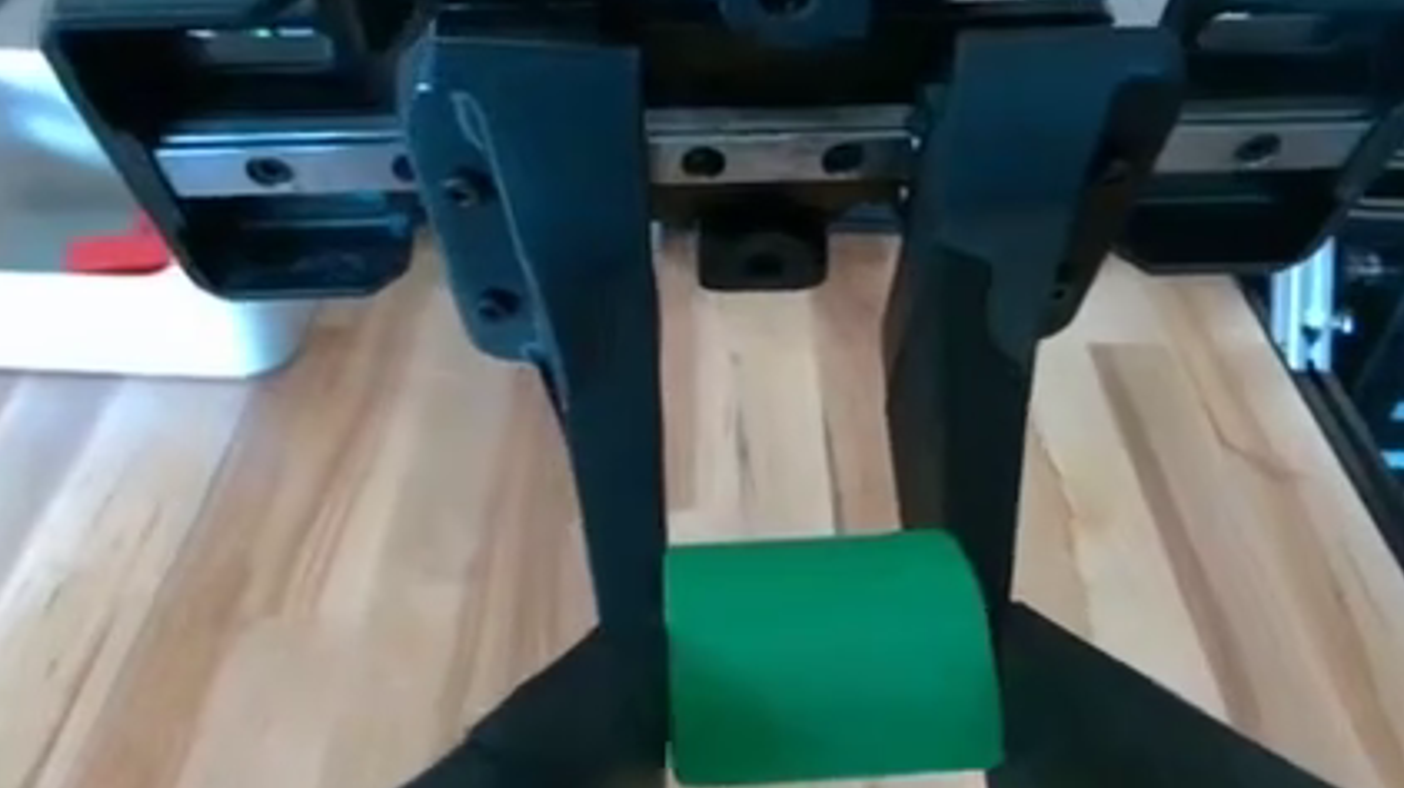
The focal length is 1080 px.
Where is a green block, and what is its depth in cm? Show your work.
Pixel: (826, 630)
Opposite edges: (825, 541), (839, 777)
Span in pixels = √((839 − 825)² + (777 − 541)²) = 236 px
Actual span ≈ 2.2 cm
Distance = focal length × actual span ÷ span in pixels = 1080 × 2.2 ÷ 236 = 10.1 cm
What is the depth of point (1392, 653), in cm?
39.9
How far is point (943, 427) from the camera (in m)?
0.122
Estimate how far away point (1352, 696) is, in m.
0.385
